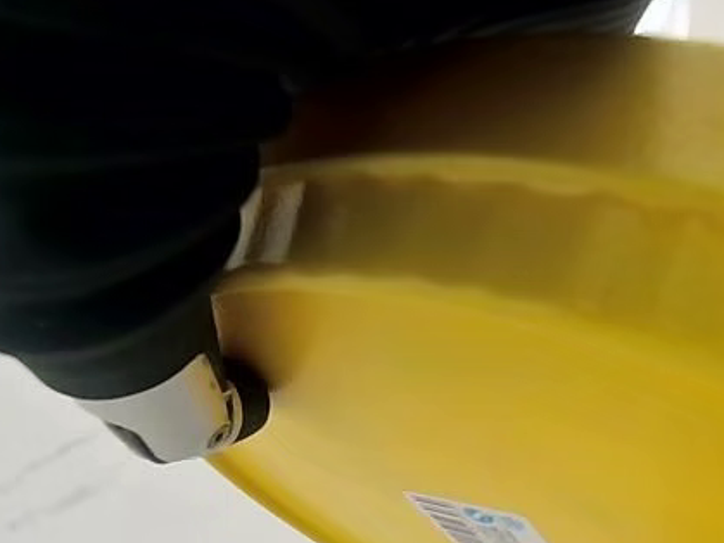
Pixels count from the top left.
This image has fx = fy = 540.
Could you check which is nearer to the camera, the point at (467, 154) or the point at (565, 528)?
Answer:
the point at (467, 154)
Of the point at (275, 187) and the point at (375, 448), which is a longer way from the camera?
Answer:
the point at (375, 448)
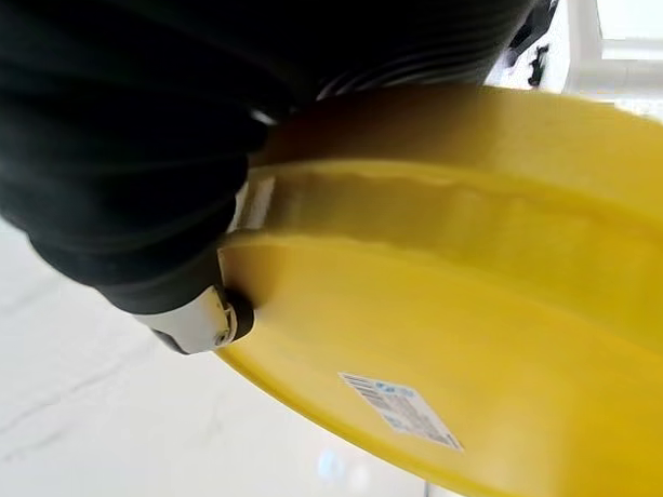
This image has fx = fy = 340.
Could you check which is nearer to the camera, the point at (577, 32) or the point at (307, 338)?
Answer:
the point at (307, 338)
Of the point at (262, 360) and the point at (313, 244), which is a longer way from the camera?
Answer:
the point at (262, 360)
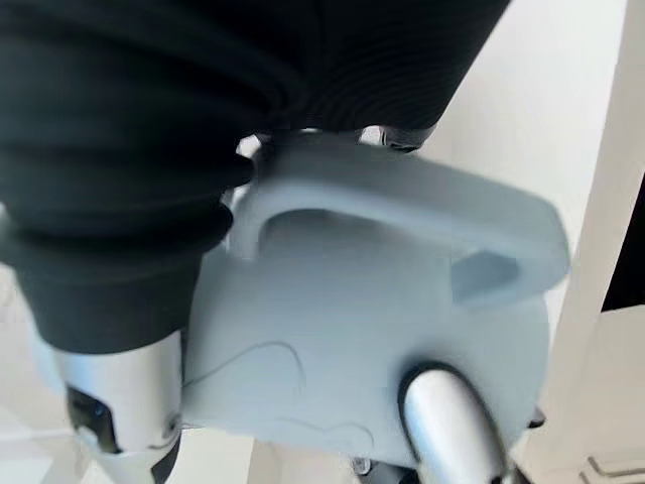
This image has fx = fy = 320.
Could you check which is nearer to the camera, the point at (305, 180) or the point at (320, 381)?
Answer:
the point at (305, 180)
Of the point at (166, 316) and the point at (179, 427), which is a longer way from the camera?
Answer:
the point at (179, 427)
